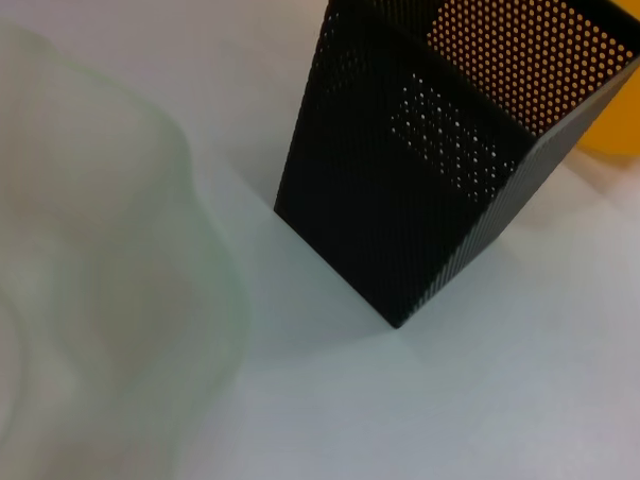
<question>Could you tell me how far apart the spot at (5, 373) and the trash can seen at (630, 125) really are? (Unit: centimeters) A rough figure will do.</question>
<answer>~26 cm</answer>
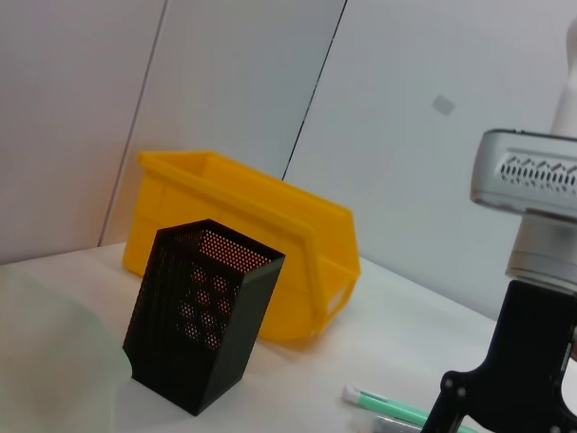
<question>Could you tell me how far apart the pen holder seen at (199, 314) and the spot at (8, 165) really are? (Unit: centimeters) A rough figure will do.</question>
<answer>~21 cm</answer>
